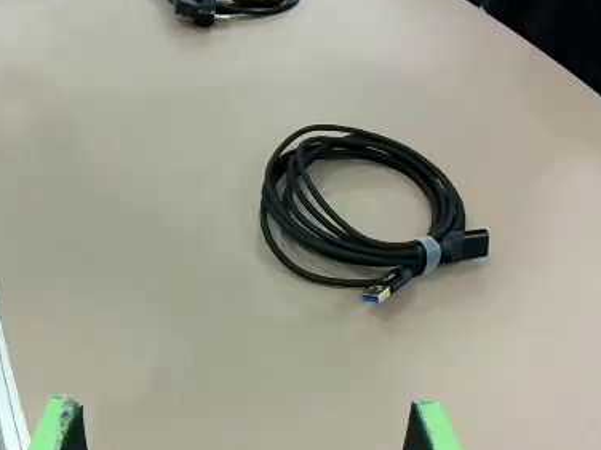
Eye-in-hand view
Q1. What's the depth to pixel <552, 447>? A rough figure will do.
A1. Close to 28 cm.

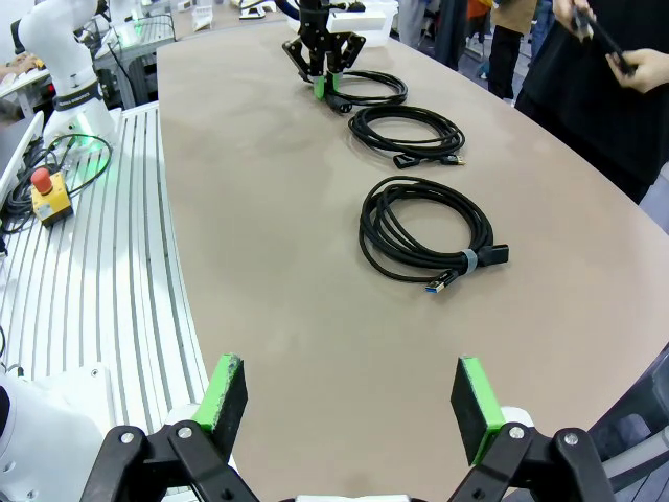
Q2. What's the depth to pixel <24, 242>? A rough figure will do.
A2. Close to 56 cm.

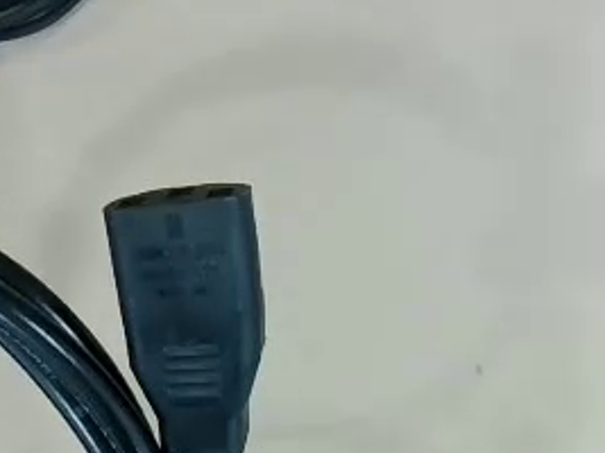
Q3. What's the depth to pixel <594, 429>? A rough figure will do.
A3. Close to 32 cm.

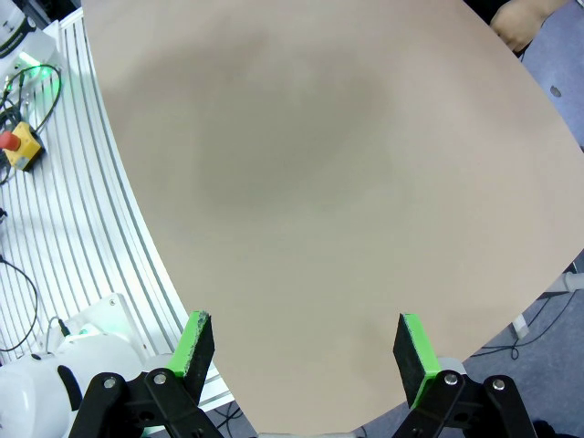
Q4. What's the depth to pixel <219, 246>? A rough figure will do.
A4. Close to 36 cm.

